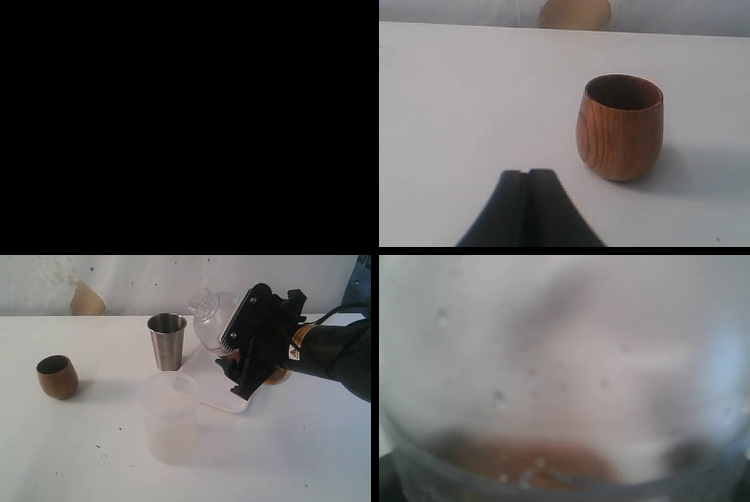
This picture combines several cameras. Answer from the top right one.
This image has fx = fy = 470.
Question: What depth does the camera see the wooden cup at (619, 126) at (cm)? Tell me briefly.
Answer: The wooden cup at (619, 126) lies at roughly 38.1 cm from the camera.

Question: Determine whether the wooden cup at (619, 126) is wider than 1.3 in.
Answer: Yes

